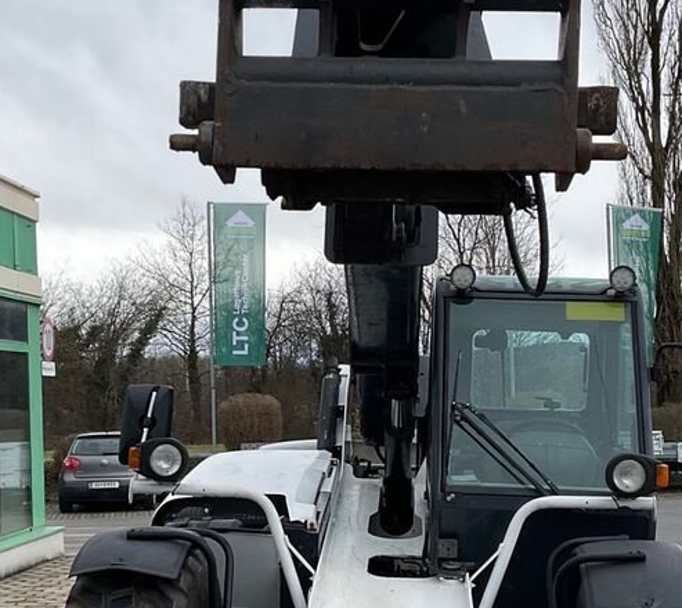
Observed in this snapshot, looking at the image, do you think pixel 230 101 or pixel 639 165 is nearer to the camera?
pixel 230 101

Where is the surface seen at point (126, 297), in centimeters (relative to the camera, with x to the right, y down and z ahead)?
(-672, -20, 3799)

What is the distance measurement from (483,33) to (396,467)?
260cm

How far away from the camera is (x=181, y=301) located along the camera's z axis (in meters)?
36.2

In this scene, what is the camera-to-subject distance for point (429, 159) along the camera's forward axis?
3393 mm

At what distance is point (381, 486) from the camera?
20.2 ft

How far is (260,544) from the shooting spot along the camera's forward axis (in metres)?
5.50

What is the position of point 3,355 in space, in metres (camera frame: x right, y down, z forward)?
(-3.40, 0.52, 12.21)

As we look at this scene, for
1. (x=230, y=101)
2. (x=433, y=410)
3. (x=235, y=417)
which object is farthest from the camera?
(x=235, y=417)

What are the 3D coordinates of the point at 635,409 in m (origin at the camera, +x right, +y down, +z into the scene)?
(1.34, 0.48, 5.46)

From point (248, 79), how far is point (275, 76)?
80 mm

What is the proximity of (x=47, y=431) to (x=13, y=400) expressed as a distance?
2235 centimetres

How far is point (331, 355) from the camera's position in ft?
115

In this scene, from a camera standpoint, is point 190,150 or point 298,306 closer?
point 190,150

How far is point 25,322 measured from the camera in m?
12.8

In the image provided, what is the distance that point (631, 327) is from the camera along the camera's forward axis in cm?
553

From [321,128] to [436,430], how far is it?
2333 mm

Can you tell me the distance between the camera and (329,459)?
6.77 metres

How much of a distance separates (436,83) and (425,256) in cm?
123

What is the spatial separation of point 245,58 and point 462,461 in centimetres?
252

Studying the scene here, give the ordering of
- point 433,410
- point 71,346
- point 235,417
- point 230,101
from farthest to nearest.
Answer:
1. point 71,346
2. point 235,417
3. point 433,410
4. point 230,101

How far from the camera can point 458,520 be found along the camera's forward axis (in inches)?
211

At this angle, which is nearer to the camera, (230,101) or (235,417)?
(230,101)
